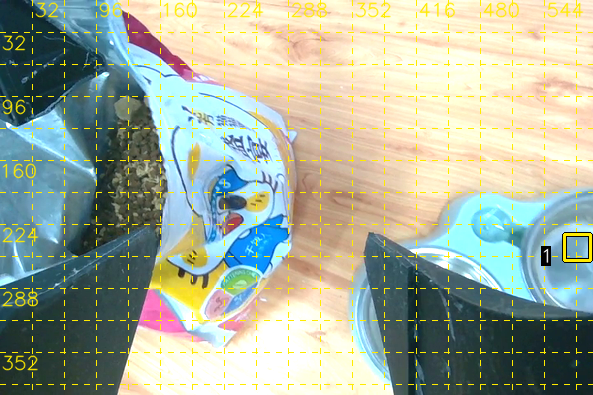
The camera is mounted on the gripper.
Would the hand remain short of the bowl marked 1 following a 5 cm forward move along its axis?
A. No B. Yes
B
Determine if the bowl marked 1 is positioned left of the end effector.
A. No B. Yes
A
